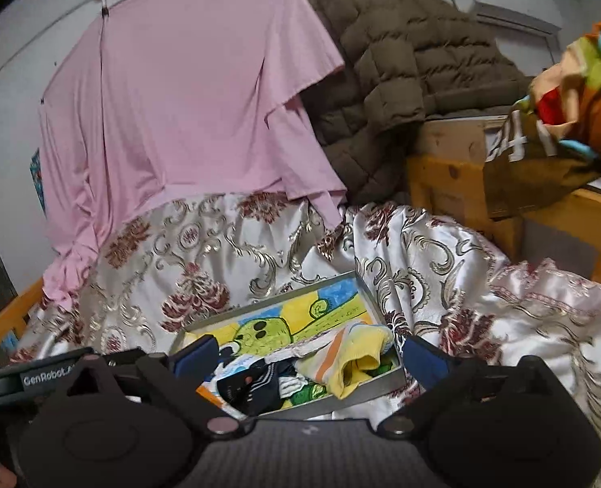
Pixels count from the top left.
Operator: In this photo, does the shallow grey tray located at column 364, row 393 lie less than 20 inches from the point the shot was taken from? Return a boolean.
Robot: True
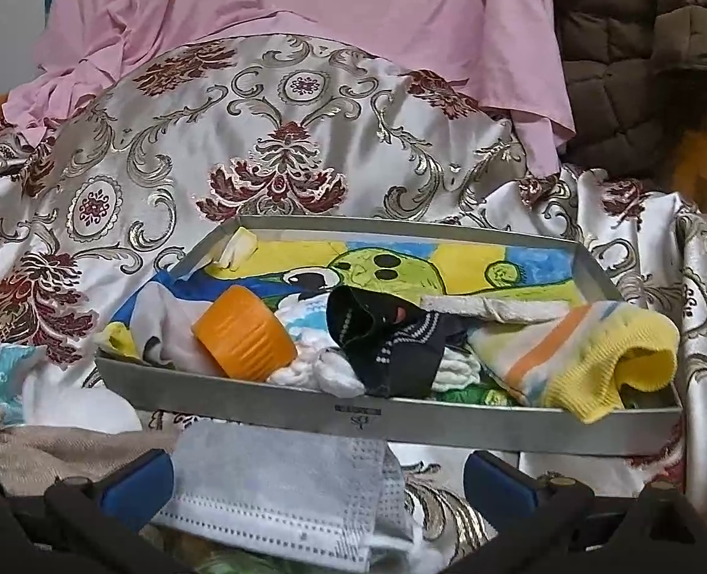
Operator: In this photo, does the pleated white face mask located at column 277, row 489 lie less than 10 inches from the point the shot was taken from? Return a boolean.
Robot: True
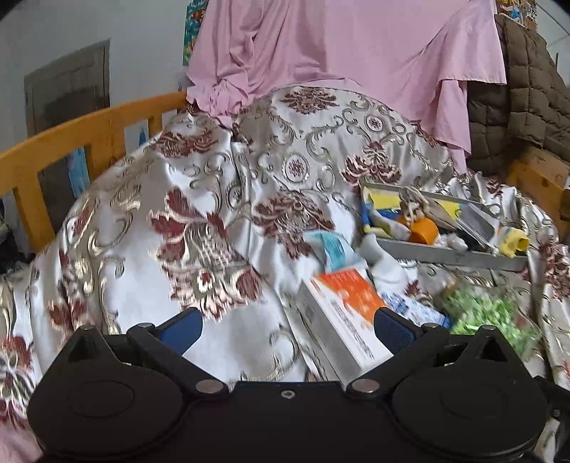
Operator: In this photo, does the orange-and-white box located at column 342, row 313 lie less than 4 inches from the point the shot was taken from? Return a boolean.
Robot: False
